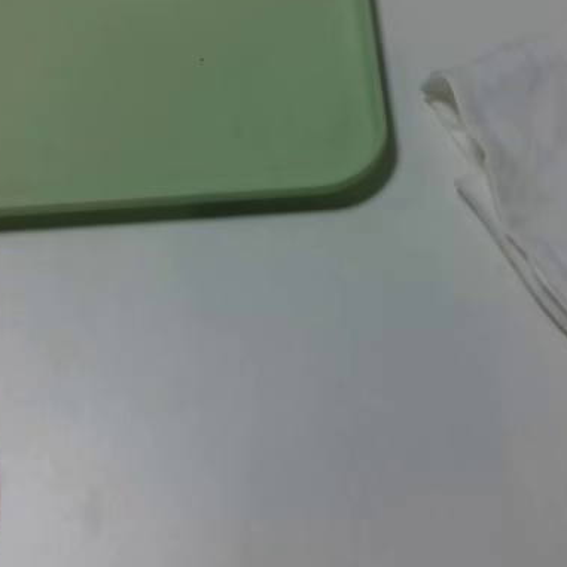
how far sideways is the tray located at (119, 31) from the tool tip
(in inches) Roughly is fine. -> For the tray located at (119, 31): 4in left.
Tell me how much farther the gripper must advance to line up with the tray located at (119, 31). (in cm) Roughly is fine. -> 35cm.
